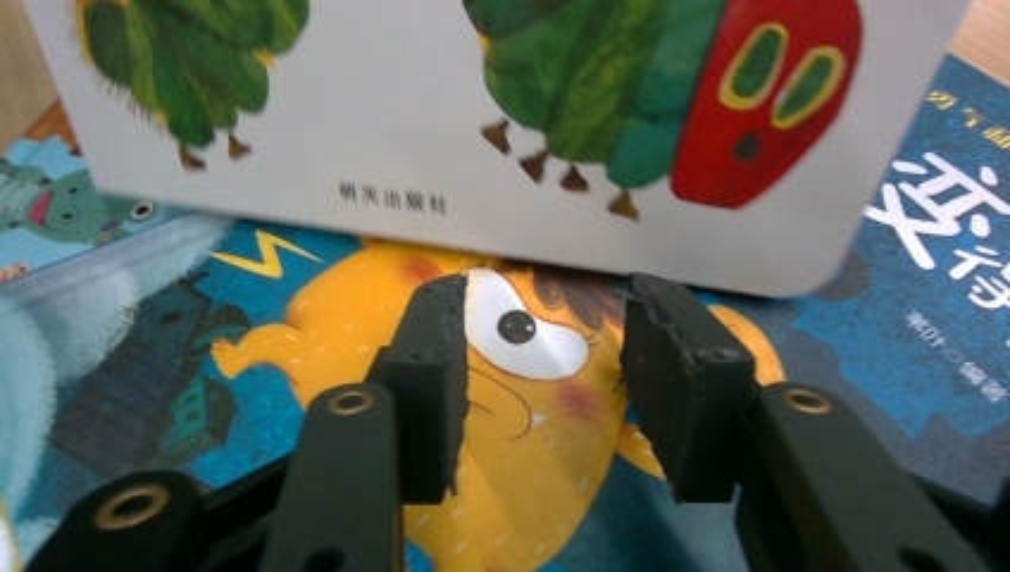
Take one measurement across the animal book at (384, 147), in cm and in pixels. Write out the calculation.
Actual size ≈ 17.6 cm
Edges: (86, 147), (894, 147)
Size in pixels = 894 − 86 = 808 px
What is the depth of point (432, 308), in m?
0.084
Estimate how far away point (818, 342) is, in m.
0.113
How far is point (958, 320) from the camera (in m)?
0.115
